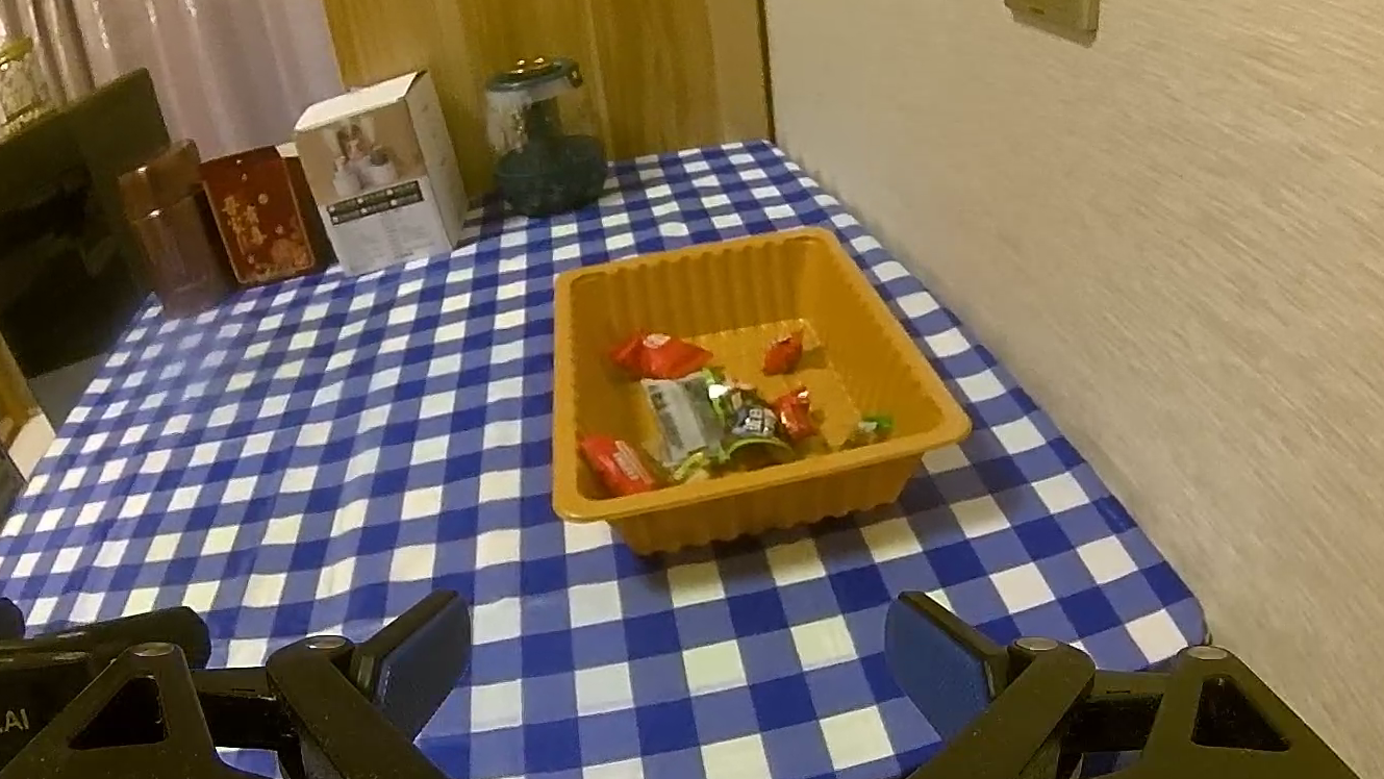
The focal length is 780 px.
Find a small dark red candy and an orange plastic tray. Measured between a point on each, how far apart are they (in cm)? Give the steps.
Small dark red candy: pixel (781, 359), depth ≈ 54.7 cm
Orange plastic tray: pixel (729, 299), depth ≈ 59.6 cm
Difference in the image plane ≈ 6.0 cm
Depth difference = 59.6 − 54.7 = 4.9 cm
Total distance = √(difference in the image plane² + depth difference²) = √(6.0² + 4.9²) = 7.7 cm
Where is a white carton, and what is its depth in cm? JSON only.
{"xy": [376, 148], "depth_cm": 72.9}
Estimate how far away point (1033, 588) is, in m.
0.371
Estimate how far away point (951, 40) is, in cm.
47.8
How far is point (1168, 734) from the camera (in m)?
0.064
